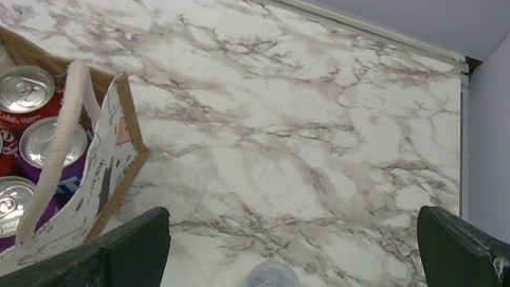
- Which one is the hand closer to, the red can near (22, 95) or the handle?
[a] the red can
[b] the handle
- [b]
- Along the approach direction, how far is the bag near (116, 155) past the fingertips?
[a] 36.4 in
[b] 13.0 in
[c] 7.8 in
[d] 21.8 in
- [c]
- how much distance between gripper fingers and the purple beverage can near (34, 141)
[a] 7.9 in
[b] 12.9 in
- [b]
